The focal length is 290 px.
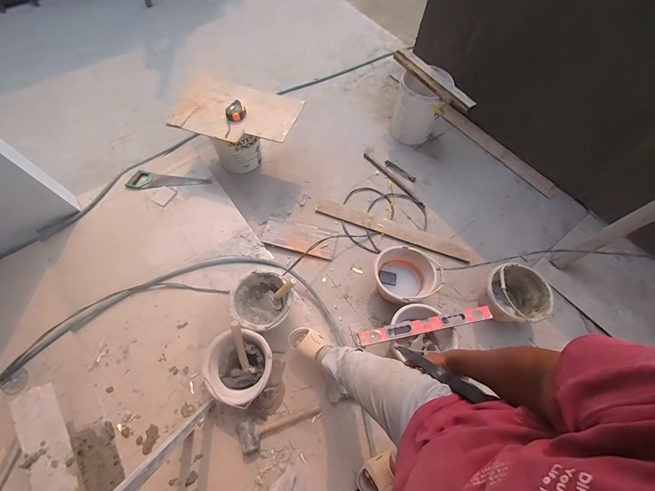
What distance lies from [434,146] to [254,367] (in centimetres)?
167.0

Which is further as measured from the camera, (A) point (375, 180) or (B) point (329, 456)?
(A) point (375, 180)

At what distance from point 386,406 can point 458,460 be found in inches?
10.25

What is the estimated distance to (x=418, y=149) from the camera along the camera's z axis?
1.91m

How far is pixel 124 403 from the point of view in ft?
3.72

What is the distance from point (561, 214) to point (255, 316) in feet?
5.84

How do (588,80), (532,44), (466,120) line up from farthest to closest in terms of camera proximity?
(466,120)
(532,44)
(588,80)

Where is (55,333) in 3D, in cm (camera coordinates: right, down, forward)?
(-115.8, 37.4, 122.2)

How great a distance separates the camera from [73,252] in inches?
56.64

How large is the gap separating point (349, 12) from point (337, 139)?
109.2cm

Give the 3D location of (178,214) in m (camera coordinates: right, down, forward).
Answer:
(-0.776, -0.161, 1.499)

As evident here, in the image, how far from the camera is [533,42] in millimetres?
1407

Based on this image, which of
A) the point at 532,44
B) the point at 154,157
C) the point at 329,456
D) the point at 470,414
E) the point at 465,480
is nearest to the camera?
the point at 465,480

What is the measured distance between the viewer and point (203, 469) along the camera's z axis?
42.26 inches

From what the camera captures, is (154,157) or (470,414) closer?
(470,414)

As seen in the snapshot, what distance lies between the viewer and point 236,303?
1.19 meters

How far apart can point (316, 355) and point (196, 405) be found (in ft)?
1.76

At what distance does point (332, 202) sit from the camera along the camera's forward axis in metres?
1.66

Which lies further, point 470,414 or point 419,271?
point 419,271

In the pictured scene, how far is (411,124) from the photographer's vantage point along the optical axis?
5.765ft

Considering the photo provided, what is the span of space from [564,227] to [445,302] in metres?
0.88

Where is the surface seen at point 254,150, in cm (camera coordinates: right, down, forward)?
(-42.4, -55.0, 167.9)

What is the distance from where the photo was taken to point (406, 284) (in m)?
1.41
